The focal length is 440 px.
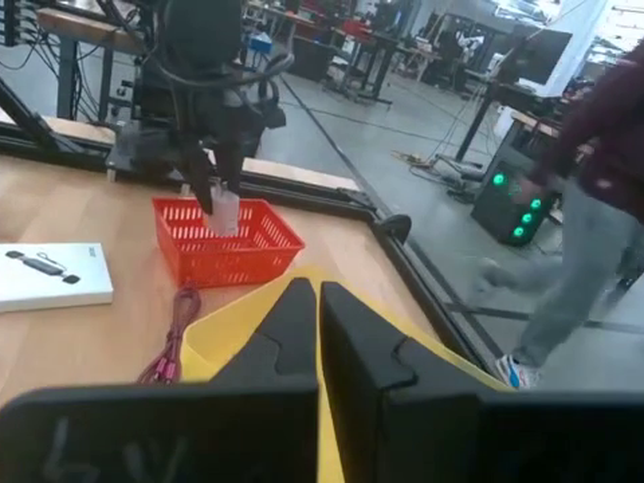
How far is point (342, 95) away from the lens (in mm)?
5264

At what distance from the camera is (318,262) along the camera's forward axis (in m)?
0.60

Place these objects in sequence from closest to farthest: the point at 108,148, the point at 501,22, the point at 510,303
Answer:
the point at 108,148, the point at 510,303, the point at 501,22

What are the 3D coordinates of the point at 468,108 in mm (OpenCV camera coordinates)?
(1570, -1441, 4891)

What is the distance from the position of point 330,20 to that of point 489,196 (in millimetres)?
2552

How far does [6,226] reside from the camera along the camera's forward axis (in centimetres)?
44.8

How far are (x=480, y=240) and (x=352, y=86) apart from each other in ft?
8.22

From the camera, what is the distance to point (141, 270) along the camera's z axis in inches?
18.13

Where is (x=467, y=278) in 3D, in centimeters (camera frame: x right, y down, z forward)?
(93.8, 23.9, 295.8)

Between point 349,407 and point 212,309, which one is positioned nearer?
point 349,407

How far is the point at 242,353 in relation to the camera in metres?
0.07

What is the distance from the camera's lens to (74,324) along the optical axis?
0.37 metres

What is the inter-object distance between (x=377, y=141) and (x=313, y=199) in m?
4.50

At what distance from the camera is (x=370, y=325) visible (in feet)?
0.28

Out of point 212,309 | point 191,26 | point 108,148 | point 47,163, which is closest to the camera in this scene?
point 191,26

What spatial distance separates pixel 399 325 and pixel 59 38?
1.92 meters

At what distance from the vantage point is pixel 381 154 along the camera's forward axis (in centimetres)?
478.9

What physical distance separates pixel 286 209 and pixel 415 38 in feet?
15.82

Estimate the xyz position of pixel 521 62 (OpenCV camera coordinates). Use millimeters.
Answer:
(1871, -1694, 4316)

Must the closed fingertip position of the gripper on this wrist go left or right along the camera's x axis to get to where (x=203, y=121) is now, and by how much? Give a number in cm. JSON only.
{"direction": "left", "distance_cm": 11.0}

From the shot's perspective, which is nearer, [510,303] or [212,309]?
[212,309]

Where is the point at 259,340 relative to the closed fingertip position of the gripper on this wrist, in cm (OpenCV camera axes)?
(-1.1, -0.1, -3.5)

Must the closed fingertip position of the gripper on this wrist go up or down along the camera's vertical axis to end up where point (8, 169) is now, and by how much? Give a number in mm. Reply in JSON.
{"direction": "up", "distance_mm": 113}

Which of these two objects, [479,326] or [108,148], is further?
[479,326]

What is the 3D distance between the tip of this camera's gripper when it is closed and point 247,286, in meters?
0.39

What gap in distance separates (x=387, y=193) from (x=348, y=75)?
1945mm

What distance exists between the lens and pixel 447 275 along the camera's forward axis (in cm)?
290.3
